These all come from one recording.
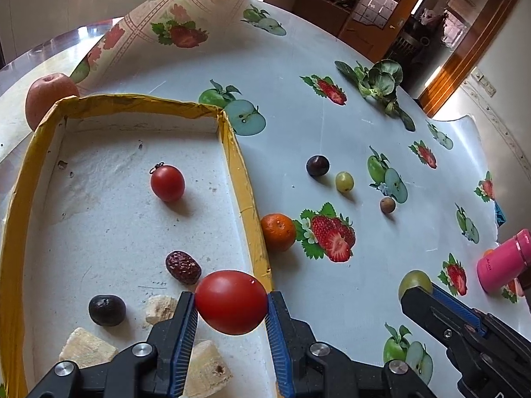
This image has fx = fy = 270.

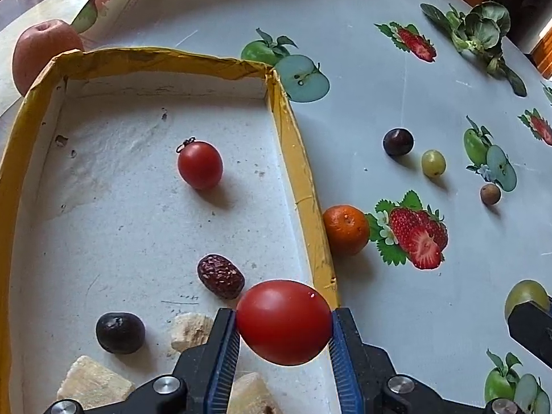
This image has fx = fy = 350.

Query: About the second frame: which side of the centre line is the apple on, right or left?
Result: left
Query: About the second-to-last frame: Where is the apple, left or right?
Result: left
